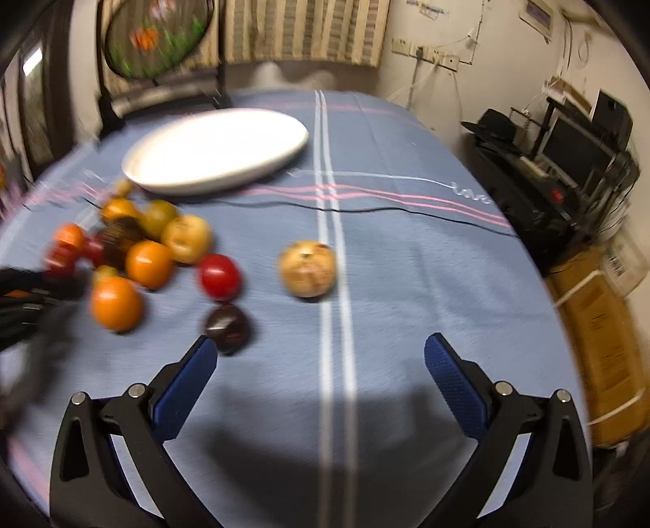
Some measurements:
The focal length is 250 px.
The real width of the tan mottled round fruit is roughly 37 mm.
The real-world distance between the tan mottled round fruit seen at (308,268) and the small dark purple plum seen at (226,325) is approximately 60 mm.
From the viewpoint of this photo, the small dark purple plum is 131 mm away.
